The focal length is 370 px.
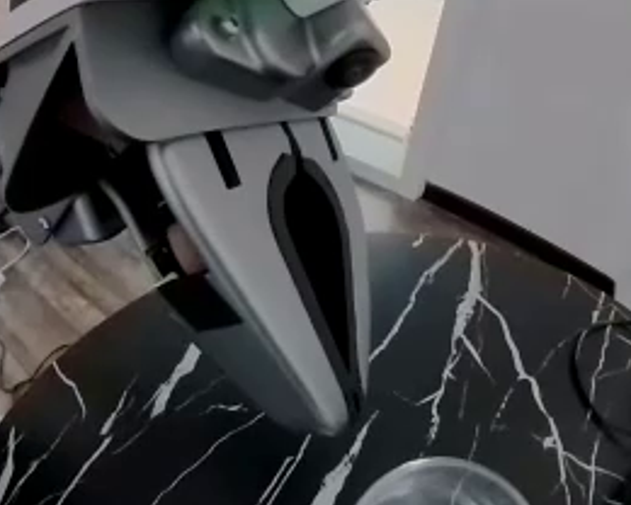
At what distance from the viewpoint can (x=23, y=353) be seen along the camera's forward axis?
104.9 centimetres

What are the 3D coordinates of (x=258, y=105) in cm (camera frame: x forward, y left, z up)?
(10.1, 1.6, 4.0)

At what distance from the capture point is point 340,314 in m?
0.128

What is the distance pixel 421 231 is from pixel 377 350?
54.02 inches

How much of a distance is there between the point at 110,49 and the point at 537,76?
1472 millimetres

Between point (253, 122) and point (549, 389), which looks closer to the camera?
point (253, 122)

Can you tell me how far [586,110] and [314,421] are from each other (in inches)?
57.79

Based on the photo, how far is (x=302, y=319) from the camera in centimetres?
10.4

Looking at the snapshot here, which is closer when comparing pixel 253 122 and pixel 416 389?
pixel 253 122

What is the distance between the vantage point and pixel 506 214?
1509 millimetres

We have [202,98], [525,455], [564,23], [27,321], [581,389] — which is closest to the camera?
[202,98]

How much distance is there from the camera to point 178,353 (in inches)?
11.16

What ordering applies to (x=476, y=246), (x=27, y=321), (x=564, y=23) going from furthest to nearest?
(x=27, y=321) > (x=564, y=23) > (x=476, y=246)

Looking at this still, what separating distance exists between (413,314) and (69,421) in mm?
301

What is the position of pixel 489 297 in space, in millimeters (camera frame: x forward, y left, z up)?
(340, -173, -40)

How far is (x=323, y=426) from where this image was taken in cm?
10.8

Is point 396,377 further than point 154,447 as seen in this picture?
Yes

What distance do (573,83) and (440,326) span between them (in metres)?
1.265

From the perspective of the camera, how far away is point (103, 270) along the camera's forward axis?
4.226 ft

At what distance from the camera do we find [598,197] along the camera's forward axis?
1.194 metres

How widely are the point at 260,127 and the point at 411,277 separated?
27.9 cm

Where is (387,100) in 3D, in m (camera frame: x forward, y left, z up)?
(1.860, -0.350, 0.786)

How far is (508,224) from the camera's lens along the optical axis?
1515mm
